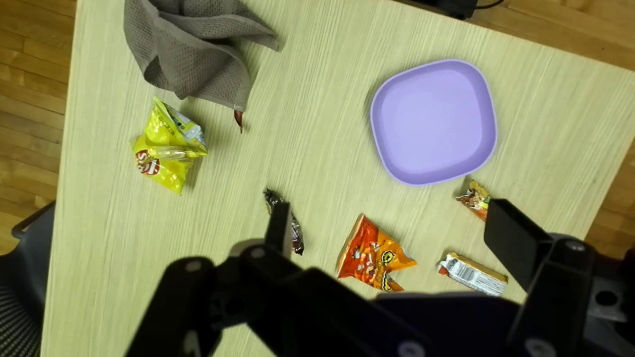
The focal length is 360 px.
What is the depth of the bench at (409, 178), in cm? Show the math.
Real size ≈ 94.6 cm
Endpoints: (59, 178), (613, 178)
Apparent size = 613 - 59 = 554 px
Depth = focal length · real size / apparent size = 360 · 94.6 / 554 = 61.5 cm
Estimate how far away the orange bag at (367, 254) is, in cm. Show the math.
Real size ≈ 9.9 cm
Endpoints: (345, 243), (397, 270)
Apparent size = √((397 - 345)² + (270 - 243)²) = 59 px
Depth = focal length · real size / apparent size = 360 · 9.9 / 59 = 60.4 cm
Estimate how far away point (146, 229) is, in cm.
65.9
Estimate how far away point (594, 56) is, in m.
1.207
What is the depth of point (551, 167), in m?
0.594
